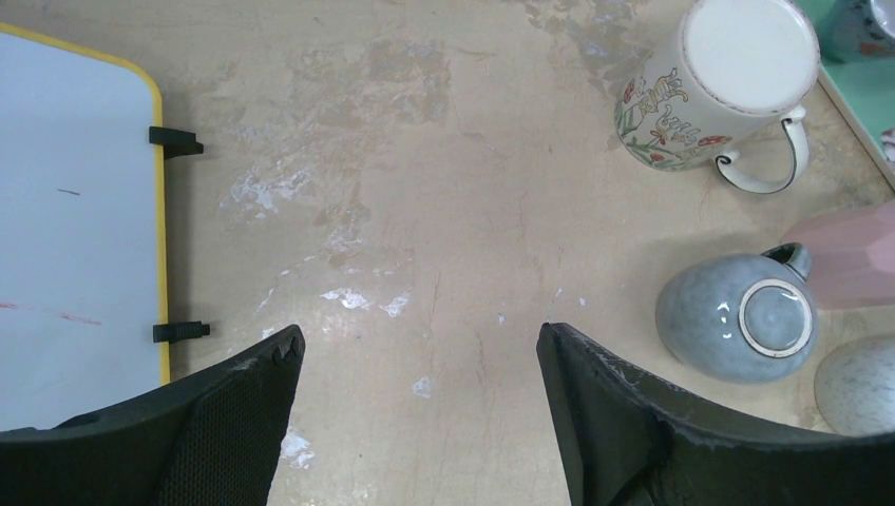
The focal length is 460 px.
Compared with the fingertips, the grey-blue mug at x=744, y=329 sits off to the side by 20.3 cm to the right.
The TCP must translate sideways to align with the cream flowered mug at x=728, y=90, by 19.3 cm to the right.
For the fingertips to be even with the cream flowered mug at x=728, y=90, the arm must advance 20.5 cm.
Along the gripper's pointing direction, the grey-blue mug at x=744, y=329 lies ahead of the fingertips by 8.6 cm.
